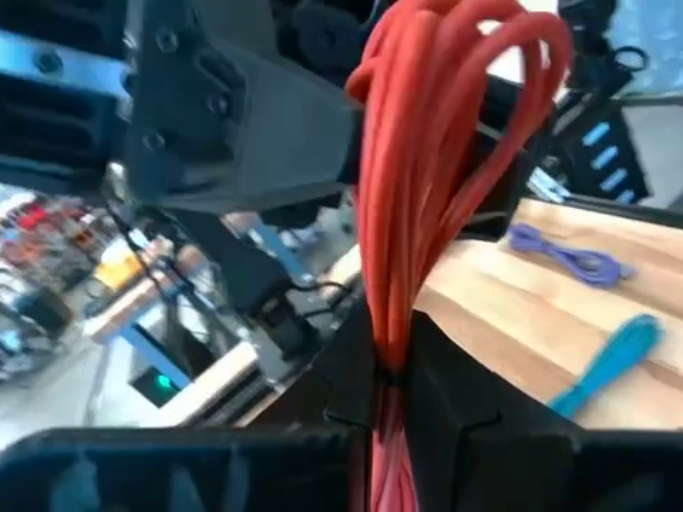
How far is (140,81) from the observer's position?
115 mm

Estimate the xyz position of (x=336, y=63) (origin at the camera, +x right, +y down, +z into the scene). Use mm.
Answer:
(-2, -66, 158)

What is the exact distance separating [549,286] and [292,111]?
452mm

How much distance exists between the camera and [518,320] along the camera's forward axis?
46.6 cm

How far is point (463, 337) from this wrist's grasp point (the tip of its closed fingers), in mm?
409

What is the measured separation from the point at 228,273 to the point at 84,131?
0.431 m

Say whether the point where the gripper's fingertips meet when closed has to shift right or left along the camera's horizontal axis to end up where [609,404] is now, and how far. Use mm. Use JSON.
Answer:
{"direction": "right", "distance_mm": 193}

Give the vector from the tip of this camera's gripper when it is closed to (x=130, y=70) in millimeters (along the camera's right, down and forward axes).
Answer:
(-72, -72, 21)

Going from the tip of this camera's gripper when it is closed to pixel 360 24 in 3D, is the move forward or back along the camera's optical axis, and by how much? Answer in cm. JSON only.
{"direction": "forward", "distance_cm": 5.5}

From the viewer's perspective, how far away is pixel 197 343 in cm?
213.8

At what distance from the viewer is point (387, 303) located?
88 millimetres

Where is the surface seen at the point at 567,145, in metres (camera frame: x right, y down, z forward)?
(0.339, -0.165, 0.684)

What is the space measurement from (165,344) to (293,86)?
5.871 feet

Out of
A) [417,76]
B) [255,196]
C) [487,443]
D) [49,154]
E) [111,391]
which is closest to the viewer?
[487,443]

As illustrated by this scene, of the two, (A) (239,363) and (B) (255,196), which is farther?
(A) (239,363)

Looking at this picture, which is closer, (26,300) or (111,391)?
(111,391)

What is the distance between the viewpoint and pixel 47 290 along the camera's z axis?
483.6 centimetres

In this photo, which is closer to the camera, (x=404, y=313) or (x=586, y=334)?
(x=404, y=313)

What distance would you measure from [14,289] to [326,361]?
224.62 inches

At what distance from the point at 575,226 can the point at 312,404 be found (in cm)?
54.0

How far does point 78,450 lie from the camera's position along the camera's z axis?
1.35 inches

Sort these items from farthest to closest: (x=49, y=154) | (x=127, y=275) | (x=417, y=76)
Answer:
(x=127, y=275), (x=49, y=154), (x=417, y=76)

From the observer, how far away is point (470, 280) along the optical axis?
562 millimetres

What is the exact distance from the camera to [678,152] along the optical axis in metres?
1.870

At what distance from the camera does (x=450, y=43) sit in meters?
0.079

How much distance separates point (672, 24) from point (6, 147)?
283.0 cm

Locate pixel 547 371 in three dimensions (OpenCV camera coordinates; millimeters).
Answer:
(181, 102, 399)
